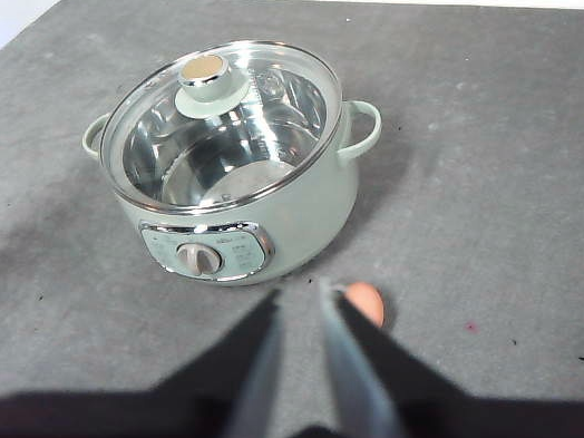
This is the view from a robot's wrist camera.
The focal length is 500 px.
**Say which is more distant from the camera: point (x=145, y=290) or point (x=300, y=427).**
Point (x=145, y=290).

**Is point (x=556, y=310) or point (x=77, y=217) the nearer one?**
Point (x=556, y=310).

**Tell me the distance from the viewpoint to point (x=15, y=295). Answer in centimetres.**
57.6cm.

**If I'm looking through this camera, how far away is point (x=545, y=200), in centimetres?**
51.3cm.

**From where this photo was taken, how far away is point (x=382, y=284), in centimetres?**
49.3cm.

